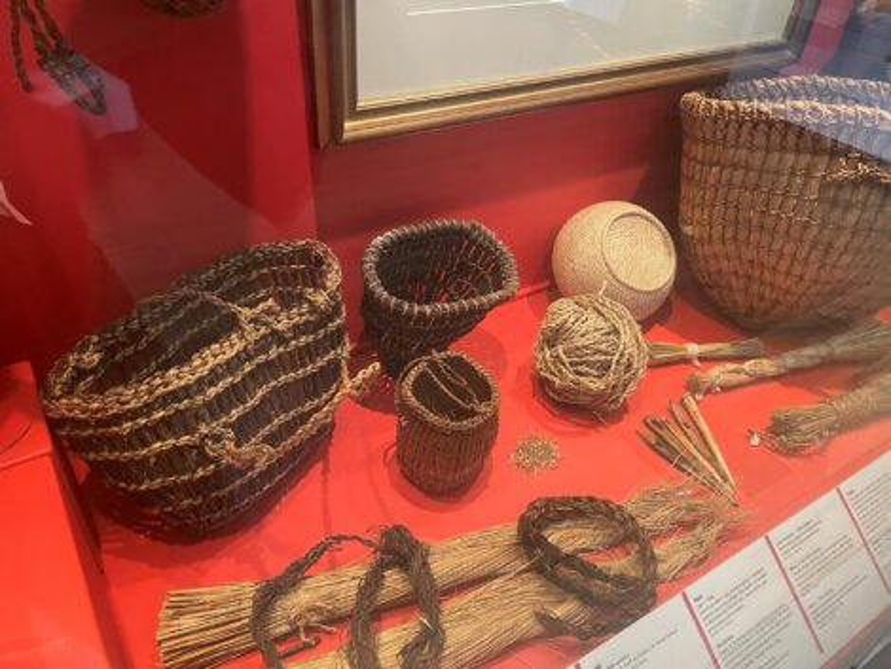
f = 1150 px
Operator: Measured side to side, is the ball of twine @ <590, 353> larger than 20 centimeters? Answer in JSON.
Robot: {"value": false}
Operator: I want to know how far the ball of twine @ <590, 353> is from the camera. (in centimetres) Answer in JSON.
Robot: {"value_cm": 120}
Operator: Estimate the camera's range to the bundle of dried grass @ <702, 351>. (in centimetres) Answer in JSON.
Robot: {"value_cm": 133}
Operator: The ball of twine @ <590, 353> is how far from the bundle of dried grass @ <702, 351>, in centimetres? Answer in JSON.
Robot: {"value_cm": 19}
